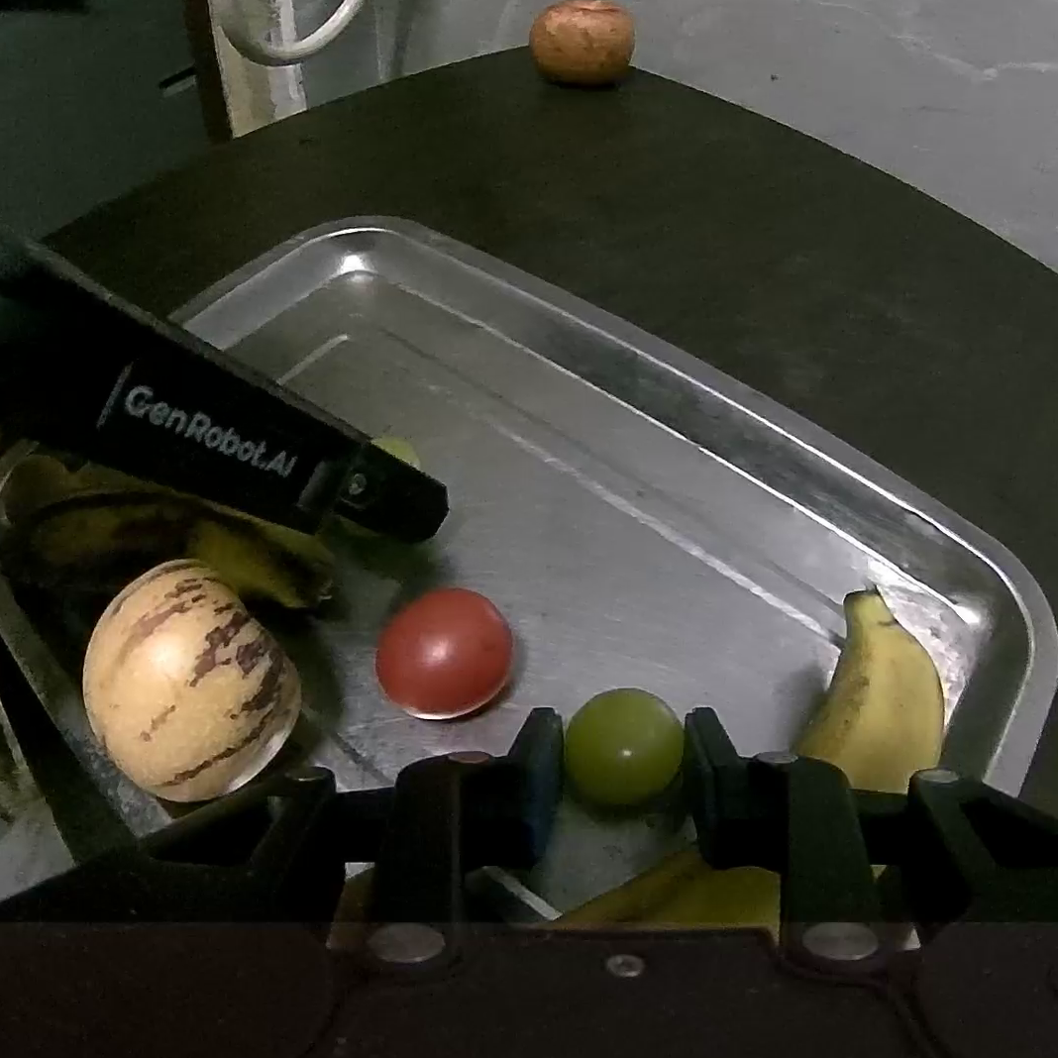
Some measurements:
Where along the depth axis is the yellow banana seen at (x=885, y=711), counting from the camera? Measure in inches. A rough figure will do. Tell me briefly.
6 inches, roughly.
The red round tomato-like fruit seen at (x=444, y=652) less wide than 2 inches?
Yes
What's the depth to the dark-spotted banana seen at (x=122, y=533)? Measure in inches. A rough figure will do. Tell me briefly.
6 inches from the camera.
